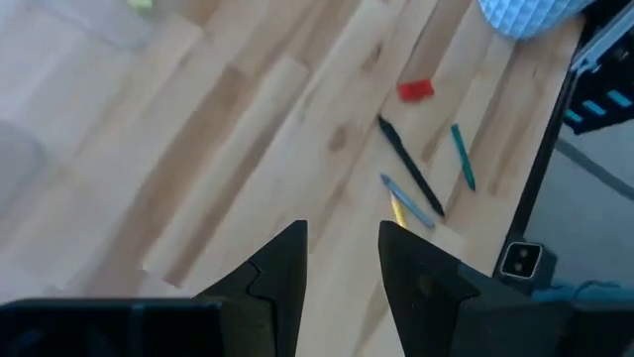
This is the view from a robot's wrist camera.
(1) Suppose a hand presses on the camera-view right side of the red eraser and shoves it sideways; will the red eraser go away from the gripper or toward the gripper?
Solution: Toward the gripper
(2) Once the picture is rotated 180 degrees, which would have the smaller top-origin y pixel value, the red eraser or the teal pen at [464, 157]?
Solution: The teal pen
(3) If this picture were rotated 90 degrees counterclockwise, which of the teal pen at [464, 157] or the red eraser would be further left?
Solution: The red eraser
(4) If the gripper swept sideways toward the black pen at [408, 164], which of its sides, left or right, would the gripper reach last, as seen from the camera?
Solution: Right
